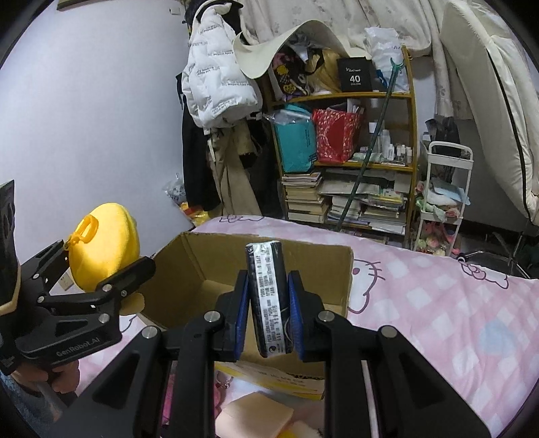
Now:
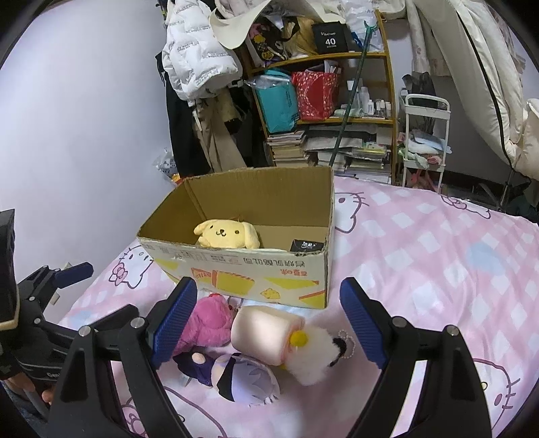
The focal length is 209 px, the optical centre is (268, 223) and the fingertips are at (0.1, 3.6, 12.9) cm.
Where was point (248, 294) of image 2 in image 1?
[240, 377]
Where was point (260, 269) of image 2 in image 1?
[253, 372]
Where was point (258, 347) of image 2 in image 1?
out of view
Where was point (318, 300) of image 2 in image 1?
[313, 396]
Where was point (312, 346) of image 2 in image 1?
out of view
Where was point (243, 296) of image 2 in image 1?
[234, 376]
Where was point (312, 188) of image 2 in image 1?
[326, 268]
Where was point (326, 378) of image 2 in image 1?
out of view
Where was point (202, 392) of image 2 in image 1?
out of view
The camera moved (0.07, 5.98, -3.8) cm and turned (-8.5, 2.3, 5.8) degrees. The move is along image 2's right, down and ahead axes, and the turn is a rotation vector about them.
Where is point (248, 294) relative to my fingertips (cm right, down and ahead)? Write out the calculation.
Match in image 1: (240, 377)
Lens distortion: too large to triangulate
Estimated depth ≈ 24.9 cm
Right of the camera ≈ -2.5 cm
Down from the camera ≈ 8.8 cm
From the fingertips = (right, down, depth) - fingertips = (-2.5, 8.8, 24.9) - (0.1, 3.6, 12.9) = (-2.6, 5.2, 12.0) cm
If I closed now, would that point be between the fingertips? no
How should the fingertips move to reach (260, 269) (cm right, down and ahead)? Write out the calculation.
Match in image 1: (253, 372)
Lens distortion: too large to triangulate
Estimated depth ≈ 19.4 cm
Right of the camera = (x - centre x) · depth / focal length = (260 - 268) · 19.4 / 209 = -0.7 cm
Down from the camera = (y - centre y) · depth / focal length = (269 - 223) · 19.4 / 209 = 4.3 cm
From the fingertips = (right, down, depth) - fingertips = (-0.7, 4.3, 19.4) - (0.1, 3.6, 12.9) = (-0.8, 0.7, 6.5) cm
If I closed now, would that point be between the fingertips? no
